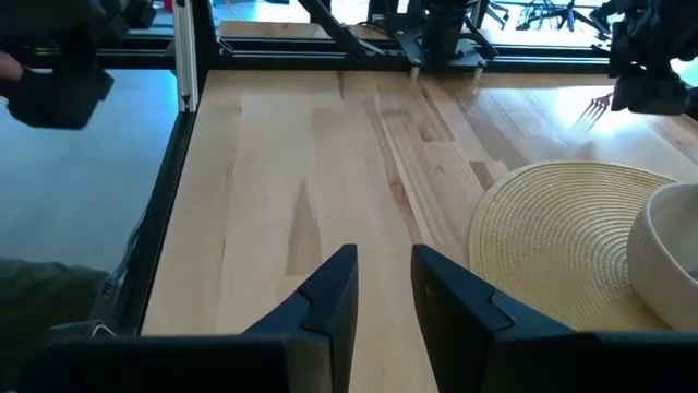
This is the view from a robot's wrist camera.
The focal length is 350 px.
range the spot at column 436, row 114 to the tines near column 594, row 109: 26.1 cm
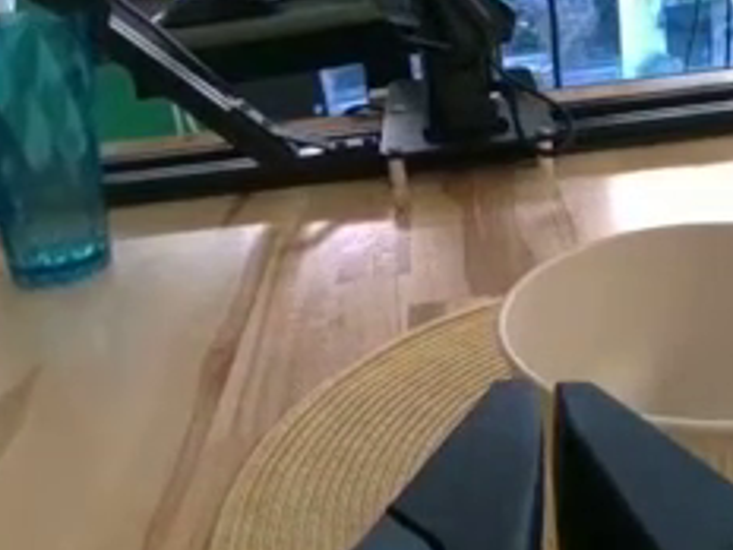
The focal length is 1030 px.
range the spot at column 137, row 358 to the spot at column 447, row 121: 31.3 cm
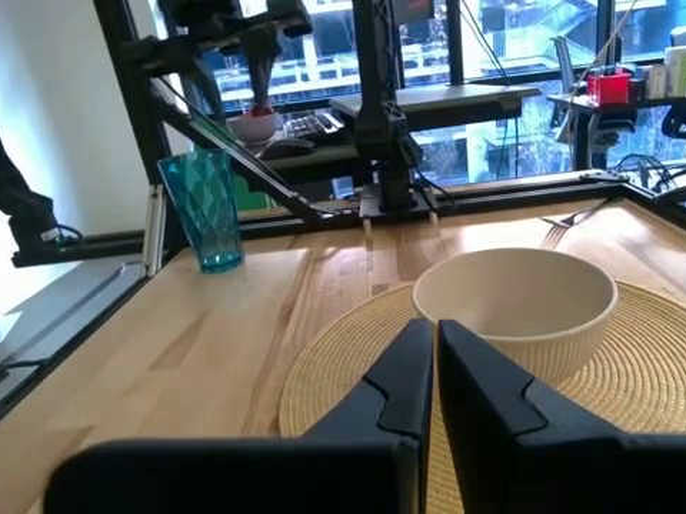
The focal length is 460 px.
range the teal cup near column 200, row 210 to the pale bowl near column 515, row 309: 43.2 cm
